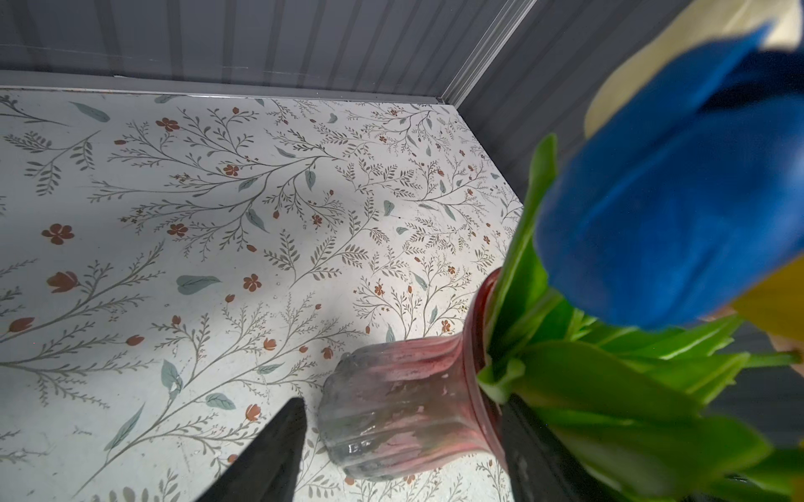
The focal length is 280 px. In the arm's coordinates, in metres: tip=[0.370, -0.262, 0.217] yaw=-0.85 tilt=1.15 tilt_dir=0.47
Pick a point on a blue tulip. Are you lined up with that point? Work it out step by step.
Blue tulip: at (682, 210)
Spot straight below the gripper: (285, 442)
Offset right in the image ≈ -0.005 m, after correcting for the viewing angle (in raw pixels, the point is right of the landing spot)
Offset up in the image ≈ 0.012 m
Image right, in the arm's axes = (cos(yaw), sin(yaw)) = (cos(-0.85), sin(-0.85)) = (0.660, -0.751)
Image up, in the arm's axes = (-sin(yaw), cos(yaw)) = (0.751, 0.660)
Move = offset right × image right + offset up × image up = -0.005 × (0.660, -0.751) + 0.012 × (0.751, 0.660) = (0.006, 0.012) m
Goal = tip + move = (0.370, -0.262) + (0.006, 0.012) = (0.376, -0.250) m
Length of the move = √(0.006² + 0.012²) = 0.013 m
Lined up (within 0.02 m)? 0.013 < 0.02, so yes
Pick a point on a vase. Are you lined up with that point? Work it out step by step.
Vase: at (406, 410)
Spot straight below the gripper: (285, 442)
Offset right in the image ≈ 0.044 m
Offset up in the image ≈ 0.011 m
Image right, in the arm's axes = (cos(yaw), sin(yaw)) = (cos(-0.85), sin(-0.85)) = (0.660, -0.751)
Image up, in the arm's axes = (-sin(yaw), cos(yaw)) = (0.751, 0.660)
Move = offset right × image right + offset up × image up = 0.044 × (0.660, -0.751) + 0.011 × (0.751, 0.660) = (0.037, -0.026) m
Goal = tip + move = (0.370, -0.262) + (0.037, -0.026) = (0.407, -0.288) m
Length of the move = √(0.037² + (-0.026)²) = 0.045 m
Lined up (within 0.02 m)? 0.045 ≥ 0.02, so no
